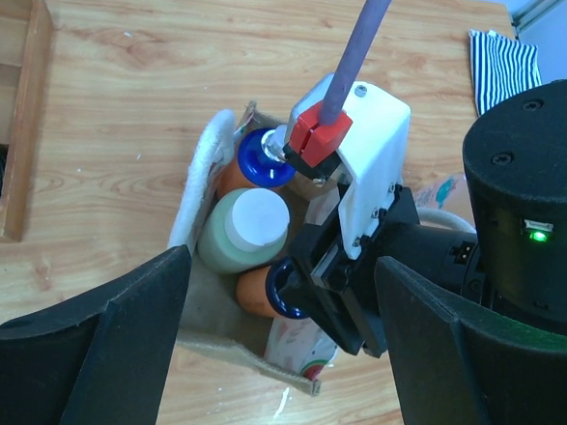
The spot at pixel (168, 71) — depth (cm)?
About 47.3 cm

Find the distance between the spot at pixel (416, 415) and the camera. Measure in cm.
About 10.1 cm

How far away from the viewer does the spot at pixel (453, 285) sit (cm)?
About 16.6 cm

What distance is the spot at pixel (8, 111) from the camera at (cm)?
About 40.1 cm

Need depth of the spot at pixel (481, 212) from the camera. Measure in cm.
About 11.8 cm

